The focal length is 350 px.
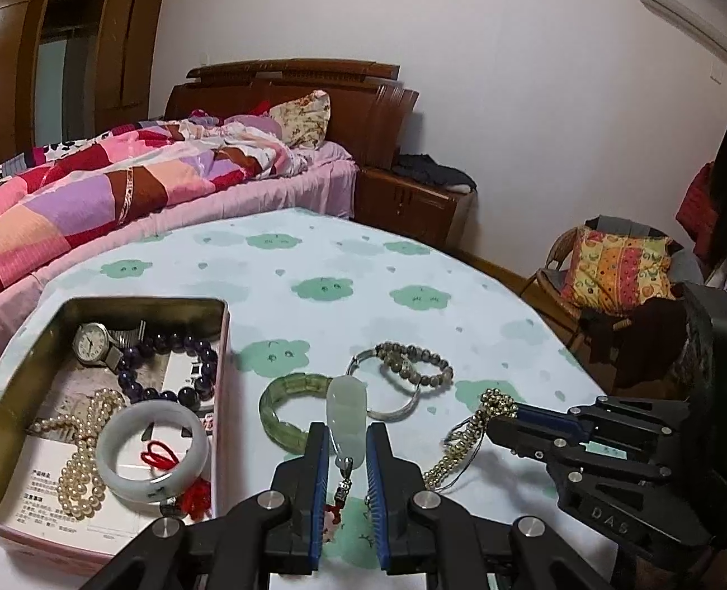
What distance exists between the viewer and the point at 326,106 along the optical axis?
170.8 cm

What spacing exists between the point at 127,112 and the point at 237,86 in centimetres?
151.5

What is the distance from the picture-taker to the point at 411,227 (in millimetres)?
1675

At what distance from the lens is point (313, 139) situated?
165.6 centimetres

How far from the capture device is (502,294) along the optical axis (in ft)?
1.378

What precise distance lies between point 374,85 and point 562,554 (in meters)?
2.038

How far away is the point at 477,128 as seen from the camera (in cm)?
167.3

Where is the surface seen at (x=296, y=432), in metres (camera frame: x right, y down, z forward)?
(-0.041, 0.084, 0.196)

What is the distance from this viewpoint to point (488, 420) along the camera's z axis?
0.185m

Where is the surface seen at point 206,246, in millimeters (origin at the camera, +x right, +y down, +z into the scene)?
(-194, -66, 398)

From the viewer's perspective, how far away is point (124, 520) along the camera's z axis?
0.121 metres

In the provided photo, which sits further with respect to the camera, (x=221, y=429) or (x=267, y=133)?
(x=267, y=133)

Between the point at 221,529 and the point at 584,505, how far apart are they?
0.141 m

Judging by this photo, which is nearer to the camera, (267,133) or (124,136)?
(124,136)

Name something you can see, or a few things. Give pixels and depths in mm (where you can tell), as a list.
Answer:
- pale jade pendant (348,407): 129 mm
- watch (92,342): 213 mm
- white bangle (154,451)
- patchwork quilt (89,200): 671 mm
- pink tin box (5,423)
- cushion (615,272): 930 mm

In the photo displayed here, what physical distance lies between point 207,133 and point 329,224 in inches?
53.30

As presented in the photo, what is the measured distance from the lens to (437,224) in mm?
1605

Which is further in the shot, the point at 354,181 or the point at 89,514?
the point at 354,181
